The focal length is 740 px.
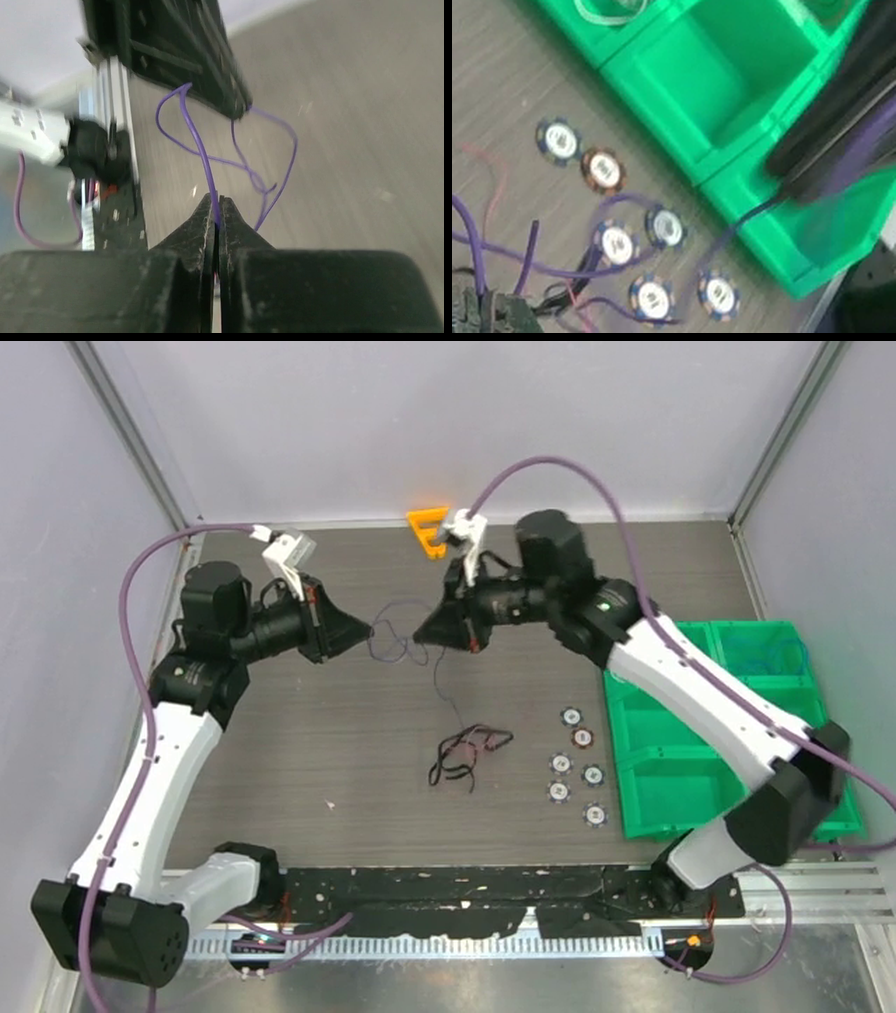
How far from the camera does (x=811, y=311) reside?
0.663 m

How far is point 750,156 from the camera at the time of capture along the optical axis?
23.47 inches

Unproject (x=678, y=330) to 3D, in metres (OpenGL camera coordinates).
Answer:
(0.002, -0.123, -0.562)

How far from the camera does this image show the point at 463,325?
0.113 metres

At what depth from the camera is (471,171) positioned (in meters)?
0.503

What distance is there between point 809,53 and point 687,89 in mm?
110

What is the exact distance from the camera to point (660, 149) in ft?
2.072

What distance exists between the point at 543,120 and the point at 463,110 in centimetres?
6.7

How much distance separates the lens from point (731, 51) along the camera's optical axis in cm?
72.8

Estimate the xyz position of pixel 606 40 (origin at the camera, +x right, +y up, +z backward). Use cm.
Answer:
(-5.4, 9.8, -58.2)

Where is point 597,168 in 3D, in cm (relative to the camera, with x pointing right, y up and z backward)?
(-6.0, -0.1, -57.6)

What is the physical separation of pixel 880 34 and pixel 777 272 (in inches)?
17.96

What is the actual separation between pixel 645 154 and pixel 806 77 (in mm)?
149

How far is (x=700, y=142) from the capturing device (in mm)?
596

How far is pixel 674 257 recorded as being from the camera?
0.590m

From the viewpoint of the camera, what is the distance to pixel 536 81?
57.6cm
